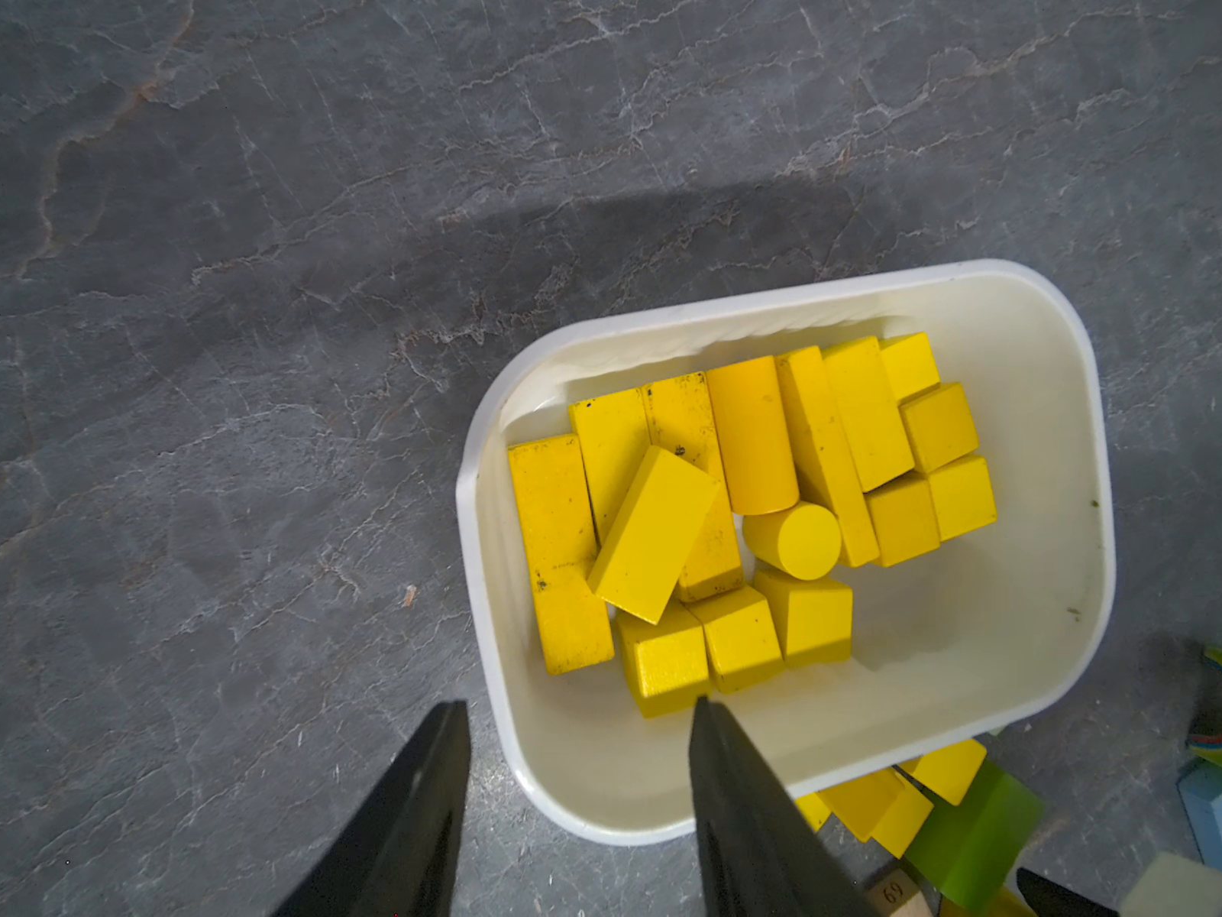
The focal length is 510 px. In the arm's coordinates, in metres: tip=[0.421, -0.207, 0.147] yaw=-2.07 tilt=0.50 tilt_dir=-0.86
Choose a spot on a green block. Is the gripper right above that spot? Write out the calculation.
Green block: pixel (974, 835)
Where the gripper would land: (519, 574)
Offset right in the image ≈ 0.209 m
Offset up in the image ≈ -0.121 m
Image right, in the arm's axes = (cos(yaw), sin(yaw)) = (cos(-2.07), sin(-2.07)) = (-0.479, -0.878)
Image up, in the arm's axes = (-sin(yaw), cos(yaw)) = (0.878, -0.479)
Move = offset right · image right + offset up · image up = 0.209 · (-0.479, -0.878) + (-0.121) · (0.878, -0.479) = (-0.206, -0.126) m
Target = tip + move = (0.421, -0.207) + (-0.206, -0.126) = (0.215, -0.333) m
Distance to move = √((-0.206)² + (-0.126)²) = 0.241 m
Lined up (within 0.02 m)? 0.241 ≥ 0.02, so no
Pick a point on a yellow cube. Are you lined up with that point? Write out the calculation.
Yellow cube: pixel (938, 415)
Where the gripper would land: (519, 574)
Offset right in the image ≈ 0.178 m
Offset up in the image ≈ 0.063 m
Image right, in the arm's axes = (cos(yaw), sin(yaw)) = (cos(-2.07), sin(-2.07)) = (-0.479, -0.878)
Image up, in the arm's axes = (-sin(yaw), cos(yaw)) = (0.878, -0.479)
Move = offset right · image right + offset up · image up = 0.178 · (-0.479, -0.878) + 0.063 · (0.878, -0.479) = (-0.030, -0.186) m
Target = tip + move = (0.421, -0.207) + (-0.030, -0.186) = (0.391, -0.393) m
Distance to move = √((-0.030)² + (-0.186)²) = 0.188 m
Lined up (within 0.02 m)? 0.188 ≥ 0.02, so no
